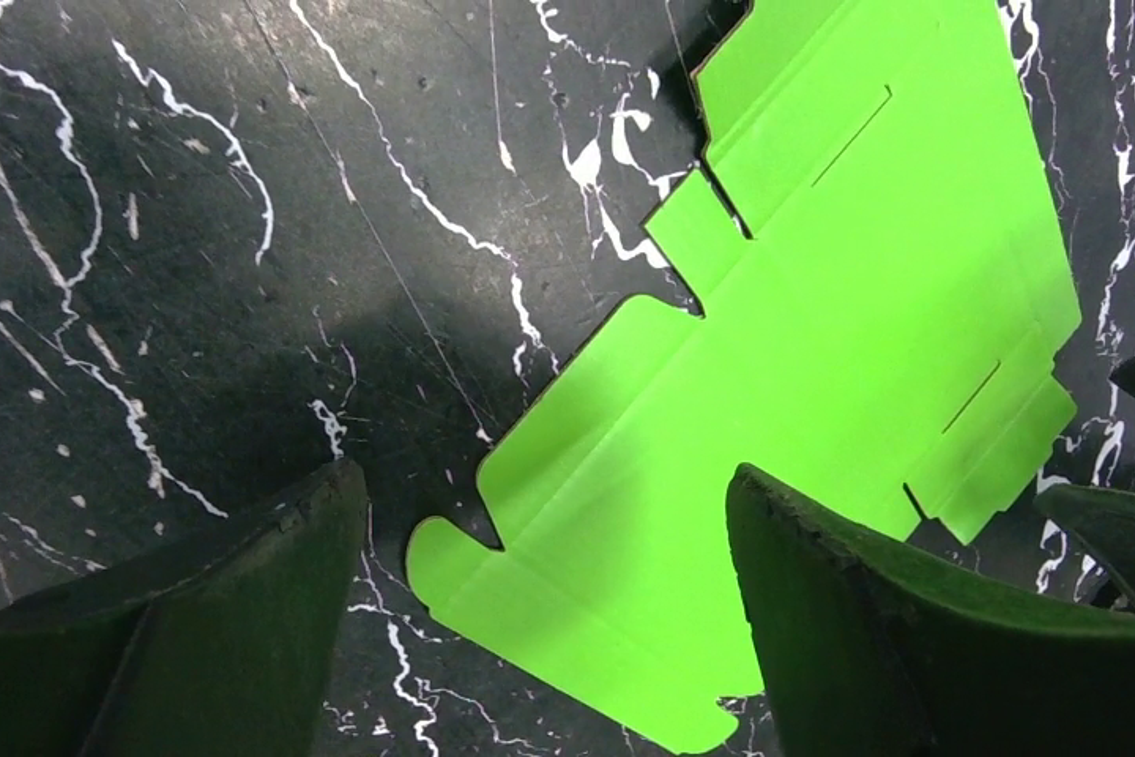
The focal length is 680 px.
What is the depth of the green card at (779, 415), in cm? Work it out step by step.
True size ≈ 23.5 cm
Endpoints: (598, 710), (1006, 48)
Size in the image = √((1006 - 598)² + (710 - 48)²) = 778 px
Distance = focal length · true size / size in the image = 680 · 23.5 / 778 = 20.5 cm
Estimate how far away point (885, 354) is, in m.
0.22
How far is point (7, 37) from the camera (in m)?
0.10
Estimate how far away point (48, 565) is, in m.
0.13
